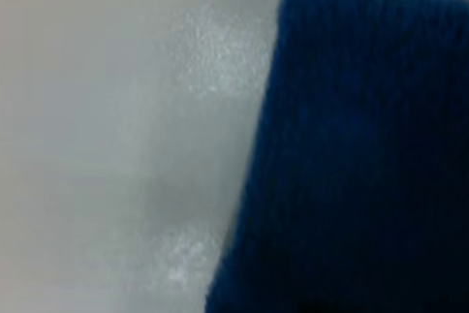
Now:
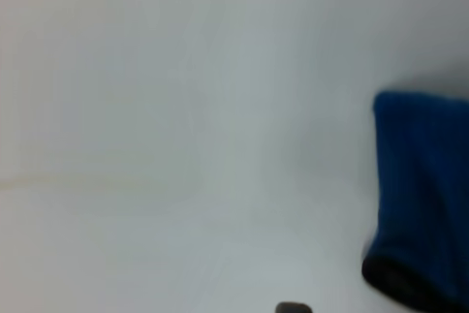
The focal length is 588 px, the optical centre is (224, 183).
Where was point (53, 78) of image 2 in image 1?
out of view
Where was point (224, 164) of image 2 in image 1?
out of view
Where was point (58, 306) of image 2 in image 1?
out of view
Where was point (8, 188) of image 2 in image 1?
out of view
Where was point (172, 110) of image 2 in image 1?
out of view
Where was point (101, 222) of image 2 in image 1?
out of view
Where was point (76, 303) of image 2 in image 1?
out of view
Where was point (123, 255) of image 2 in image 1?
out of view
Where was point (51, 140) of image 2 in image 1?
out of view
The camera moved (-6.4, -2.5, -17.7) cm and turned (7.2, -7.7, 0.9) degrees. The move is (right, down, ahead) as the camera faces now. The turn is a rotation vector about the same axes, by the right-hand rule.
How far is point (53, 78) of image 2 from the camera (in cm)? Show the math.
Same point in image 1: out of view, so can't triangulate
Depth ≈ 30.3 cm
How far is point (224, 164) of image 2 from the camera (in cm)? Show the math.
Same point in image 1: out of view, so can't triangulate
Depth ≈ 30.2 cm
